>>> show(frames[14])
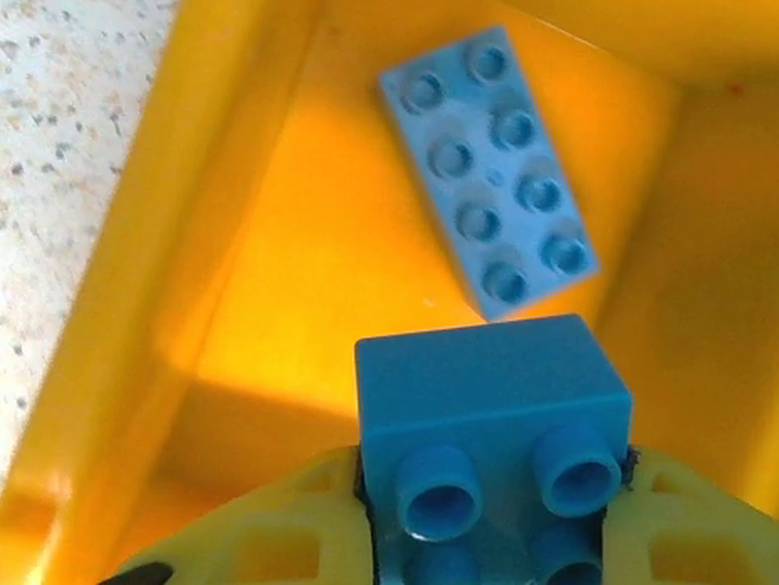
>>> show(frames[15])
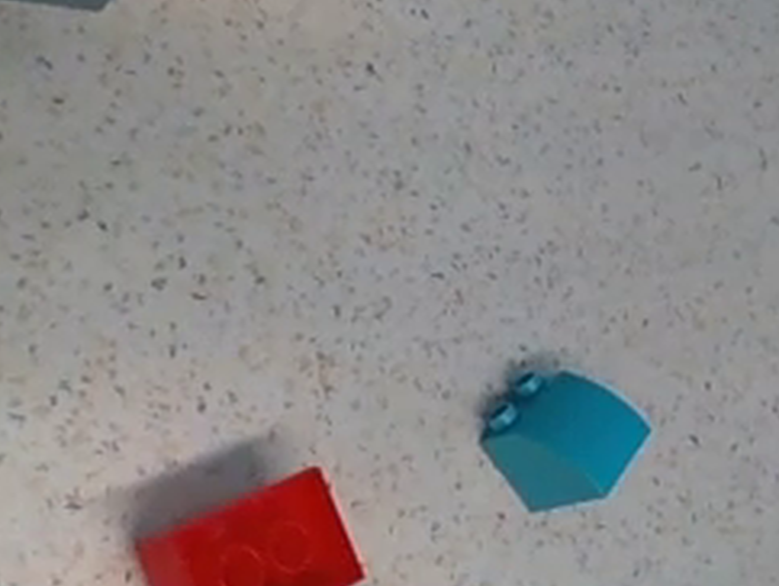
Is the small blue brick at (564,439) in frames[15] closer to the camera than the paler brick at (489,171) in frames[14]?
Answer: no
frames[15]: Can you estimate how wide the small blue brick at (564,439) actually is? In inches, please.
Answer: 1.7
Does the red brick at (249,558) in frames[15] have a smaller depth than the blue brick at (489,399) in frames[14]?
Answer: no
